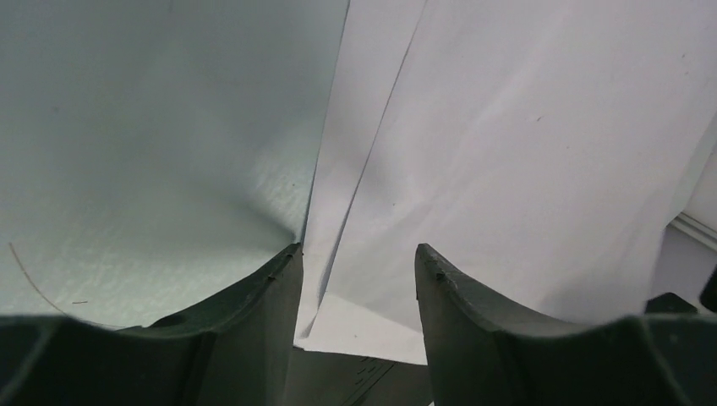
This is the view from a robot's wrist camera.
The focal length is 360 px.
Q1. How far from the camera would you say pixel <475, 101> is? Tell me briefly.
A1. Somewhere near 15.6 centimetres.

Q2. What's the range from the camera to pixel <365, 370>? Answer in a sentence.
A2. I'd say 27.9 centimetres.

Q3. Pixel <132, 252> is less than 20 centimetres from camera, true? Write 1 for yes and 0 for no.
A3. 1

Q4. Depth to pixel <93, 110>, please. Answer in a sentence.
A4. The depth is 8.5 centimetres.

